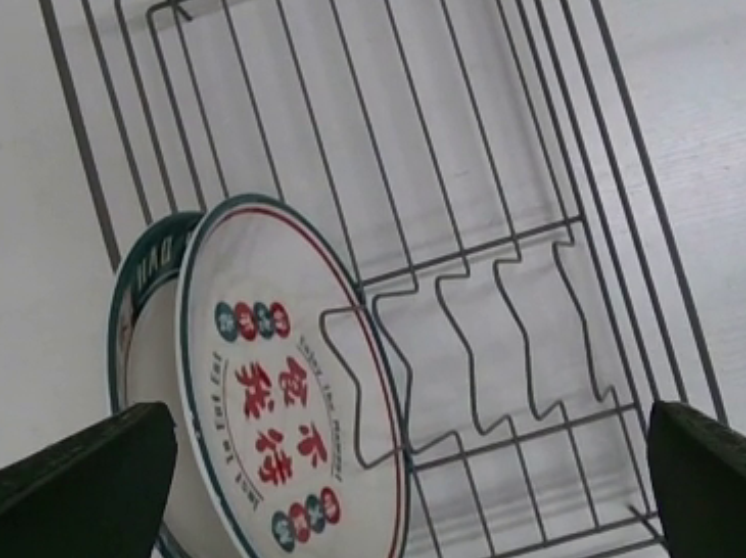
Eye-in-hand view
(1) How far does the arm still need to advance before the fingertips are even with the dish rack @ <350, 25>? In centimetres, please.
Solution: 36.1 centimetres
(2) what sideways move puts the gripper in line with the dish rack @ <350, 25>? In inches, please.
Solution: 1.7 inches left
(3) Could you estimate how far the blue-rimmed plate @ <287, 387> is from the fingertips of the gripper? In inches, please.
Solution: 9.7 inches
